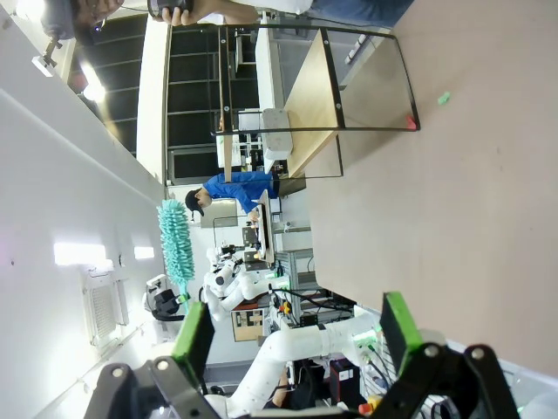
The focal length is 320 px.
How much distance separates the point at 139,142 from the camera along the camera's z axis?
5.402 m

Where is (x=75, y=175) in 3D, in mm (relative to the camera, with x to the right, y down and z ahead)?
(-1899, -381, 2467)

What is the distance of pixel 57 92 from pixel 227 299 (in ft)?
7.240

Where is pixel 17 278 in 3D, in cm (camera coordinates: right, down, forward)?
(-168.5, 39.9, 148.0)

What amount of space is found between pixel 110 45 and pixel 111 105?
4.448 feet

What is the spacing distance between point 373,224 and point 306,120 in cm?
29.5

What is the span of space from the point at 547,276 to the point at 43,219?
2.654 meters

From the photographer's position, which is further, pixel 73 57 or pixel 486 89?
pixel 73 57

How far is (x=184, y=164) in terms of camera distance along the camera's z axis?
5916mm

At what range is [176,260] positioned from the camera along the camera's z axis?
3.012 ft

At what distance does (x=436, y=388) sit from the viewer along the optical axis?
0.084 m

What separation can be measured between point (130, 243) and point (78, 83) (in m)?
3.883

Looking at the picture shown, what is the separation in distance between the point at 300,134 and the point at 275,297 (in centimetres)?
226.5

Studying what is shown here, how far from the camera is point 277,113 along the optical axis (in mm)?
797

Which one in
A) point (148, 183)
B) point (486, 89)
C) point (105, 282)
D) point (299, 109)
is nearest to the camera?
point (486, 89)

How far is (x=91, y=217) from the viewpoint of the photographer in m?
2.770

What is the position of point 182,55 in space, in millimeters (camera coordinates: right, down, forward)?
(-1929, -3194, 5470)

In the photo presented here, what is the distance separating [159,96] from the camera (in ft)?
17.663

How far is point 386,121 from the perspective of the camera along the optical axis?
0.616 m

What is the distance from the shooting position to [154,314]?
1.017 m

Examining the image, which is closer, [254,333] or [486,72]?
[486,72]

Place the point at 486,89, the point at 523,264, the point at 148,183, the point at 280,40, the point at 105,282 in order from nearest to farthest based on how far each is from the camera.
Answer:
1. the point at 523,264
2. the point at 486,89
3. the point at 280,40
4. the point at 105,282
5. the point at 148,183

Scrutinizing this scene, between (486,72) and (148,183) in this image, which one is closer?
(486,72)
